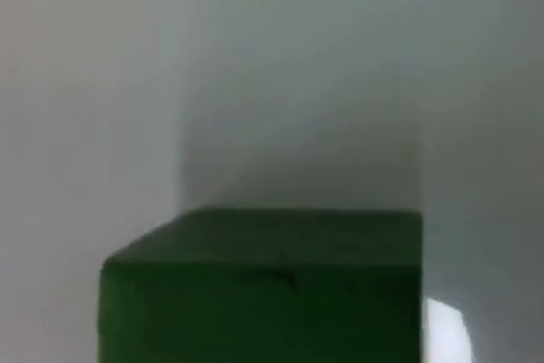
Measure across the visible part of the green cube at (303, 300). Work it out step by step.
Actual span ≈ 4.9 cm
Edges: (101, 300), (420, 300)
Span in pixels = 420 - 101 = 319 px
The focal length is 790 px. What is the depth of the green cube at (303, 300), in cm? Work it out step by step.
Distance = focal length * actual span / span in pixels = 790 * 4.9 / 319 = 12.1 cm
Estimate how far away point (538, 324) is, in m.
0.16
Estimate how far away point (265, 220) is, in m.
0.16
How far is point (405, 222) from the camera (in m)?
0.16
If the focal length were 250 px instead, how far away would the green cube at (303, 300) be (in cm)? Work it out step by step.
Distance = focal length * actual span / span in pixels = 250 * 4.9 / 319 = 3.8 cm
